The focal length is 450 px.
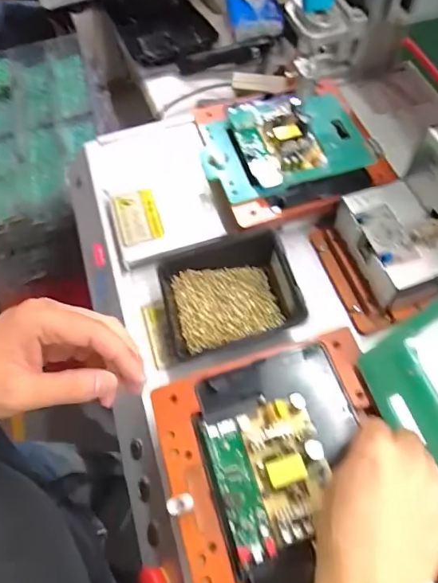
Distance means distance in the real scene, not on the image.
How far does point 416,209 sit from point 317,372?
0.208 metres

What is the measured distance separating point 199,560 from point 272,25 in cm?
90.4

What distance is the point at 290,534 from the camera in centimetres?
33.6

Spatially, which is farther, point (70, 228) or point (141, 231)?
point (70, 228)

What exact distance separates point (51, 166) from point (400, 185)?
2.302ft

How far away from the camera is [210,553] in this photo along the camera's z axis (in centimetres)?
35.8

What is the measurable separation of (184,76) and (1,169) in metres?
0.429

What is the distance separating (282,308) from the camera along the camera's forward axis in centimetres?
50.4

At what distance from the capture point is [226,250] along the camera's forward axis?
497mm

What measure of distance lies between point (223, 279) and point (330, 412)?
0.188m

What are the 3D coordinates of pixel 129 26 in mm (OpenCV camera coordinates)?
(-220, -653, 1074)

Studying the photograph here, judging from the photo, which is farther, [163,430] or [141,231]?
[141,231]

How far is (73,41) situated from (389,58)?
0.791 meters

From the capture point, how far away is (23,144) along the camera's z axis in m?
0.951

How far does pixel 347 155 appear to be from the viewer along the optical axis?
0.533 meters

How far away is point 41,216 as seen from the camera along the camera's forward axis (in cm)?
85.3

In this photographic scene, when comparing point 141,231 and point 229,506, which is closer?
point 229,506

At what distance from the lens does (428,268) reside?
0.434m

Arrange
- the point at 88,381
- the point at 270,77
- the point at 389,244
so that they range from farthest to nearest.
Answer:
the point at 270,77
the point at 389,244
the point at 88,381

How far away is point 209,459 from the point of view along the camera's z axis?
0.387 metres

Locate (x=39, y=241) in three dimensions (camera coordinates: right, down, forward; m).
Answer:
(-0.358, -0.101, 0.903)

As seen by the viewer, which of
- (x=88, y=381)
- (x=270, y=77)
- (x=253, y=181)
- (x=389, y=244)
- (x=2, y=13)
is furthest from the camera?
(x=2, y=13)

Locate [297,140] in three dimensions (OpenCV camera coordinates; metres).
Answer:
(0.092, -0.178, 0.515)
